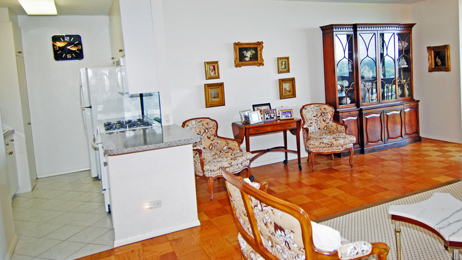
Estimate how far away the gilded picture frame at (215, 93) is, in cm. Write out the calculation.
Endpoints: (213, 83), (215, 106)
True size: about 34.8 cm
Apparent size = sqrt((215 - 213)^2 + (106 - 83)^2) = 23 px
Focal length: about 320 px
Distance = focal length * true size / apparent size = 320 * 34.8 / 23 = 484.2 cm
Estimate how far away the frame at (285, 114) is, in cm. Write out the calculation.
Endpoints: (279, 114), (293, 114)
True size: about 21.1 cm
Apparent size = 293 - 279 = 14 px
Distance = focal length * true size / apparent size = 320 * 21.1 / 14 = 482.3 cm
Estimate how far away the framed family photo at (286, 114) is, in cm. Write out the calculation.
Endpoints: (279, 113), (293, 113)
True size: about 20.9 cm
Apparent size = 293 - 279 = 14 px
Distance = focal length * true size / apparent size = 320 * 20.9 / 14 = 477.7 cm
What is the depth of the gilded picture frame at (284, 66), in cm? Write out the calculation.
Endpoints: (283, 56), (283, 73)
True size: about 26.4 cm
Apparent size = 73 - 56 = 17 px
Distance = focal length * true size / apparent size = 320 * 26.4 / 17 = 496.9 cm
